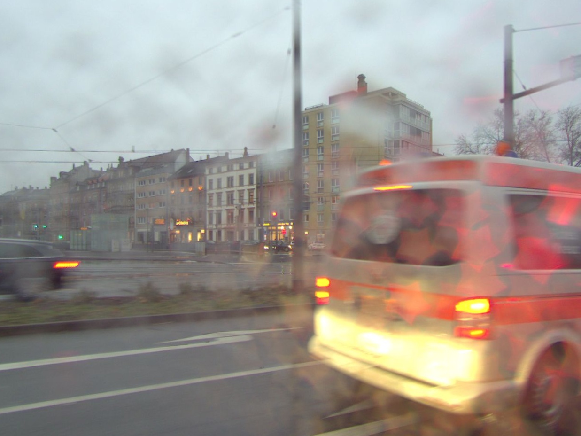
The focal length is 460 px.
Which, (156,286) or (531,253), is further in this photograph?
(156,286)

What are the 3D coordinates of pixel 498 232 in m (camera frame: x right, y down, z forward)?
(1.54, 0.11, 3.72)

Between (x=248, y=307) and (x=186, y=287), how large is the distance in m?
2.00

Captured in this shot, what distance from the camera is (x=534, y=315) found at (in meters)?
3.60

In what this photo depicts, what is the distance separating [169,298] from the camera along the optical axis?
364 inches

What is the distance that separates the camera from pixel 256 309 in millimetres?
8478

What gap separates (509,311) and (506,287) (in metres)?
0.18

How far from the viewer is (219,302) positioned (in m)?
8.80

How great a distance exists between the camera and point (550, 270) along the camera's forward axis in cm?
371

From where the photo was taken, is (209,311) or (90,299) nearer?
(209,311)

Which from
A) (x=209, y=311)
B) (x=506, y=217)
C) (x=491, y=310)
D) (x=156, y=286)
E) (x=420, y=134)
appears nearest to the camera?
(x=491, y=310)

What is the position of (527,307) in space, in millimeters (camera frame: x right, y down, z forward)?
(1688, 630, 3575)

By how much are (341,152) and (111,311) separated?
7037 centimetres

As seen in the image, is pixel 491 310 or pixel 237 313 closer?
pixel 491 310

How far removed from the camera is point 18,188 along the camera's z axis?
163 ft

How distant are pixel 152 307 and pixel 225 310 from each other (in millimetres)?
1325

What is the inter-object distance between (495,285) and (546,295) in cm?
54

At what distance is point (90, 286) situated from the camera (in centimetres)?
944

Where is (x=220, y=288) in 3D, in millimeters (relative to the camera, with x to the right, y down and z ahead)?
(-1779, 1682, 11387)

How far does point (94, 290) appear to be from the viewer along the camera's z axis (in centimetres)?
954

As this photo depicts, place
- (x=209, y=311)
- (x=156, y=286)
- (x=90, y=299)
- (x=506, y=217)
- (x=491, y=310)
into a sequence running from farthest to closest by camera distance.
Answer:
(x=156, y=286) > (x=90, y=299) > (x=209, y=311) > (x=506, y=217) > (x=491, y=310)

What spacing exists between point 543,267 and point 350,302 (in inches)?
56.6

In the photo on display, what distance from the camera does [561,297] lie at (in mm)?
3688
